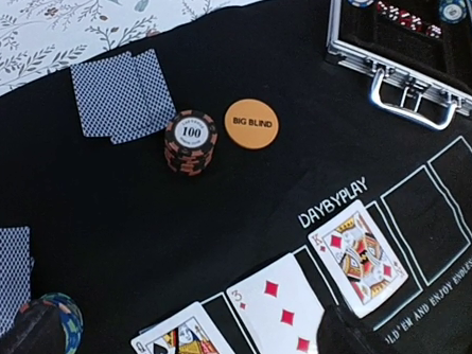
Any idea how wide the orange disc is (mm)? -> 48
